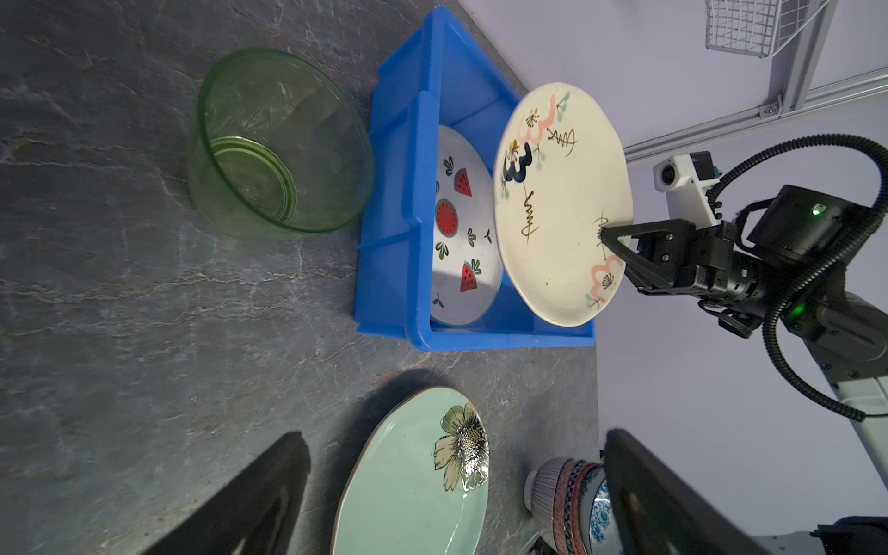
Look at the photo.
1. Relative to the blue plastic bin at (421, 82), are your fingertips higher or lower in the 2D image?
Lower.
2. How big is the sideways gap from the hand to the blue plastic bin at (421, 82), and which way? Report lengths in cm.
left 2
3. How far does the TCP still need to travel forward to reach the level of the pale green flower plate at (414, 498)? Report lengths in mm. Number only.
115
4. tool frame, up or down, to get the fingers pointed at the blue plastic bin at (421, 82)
up
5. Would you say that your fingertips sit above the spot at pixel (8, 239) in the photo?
No.
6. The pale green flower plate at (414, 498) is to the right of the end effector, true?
No.
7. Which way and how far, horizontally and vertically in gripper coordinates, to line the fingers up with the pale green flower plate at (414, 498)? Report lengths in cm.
left 3 and down 23
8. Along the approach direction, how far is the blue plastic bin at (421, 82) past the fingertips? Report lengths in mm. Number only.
199
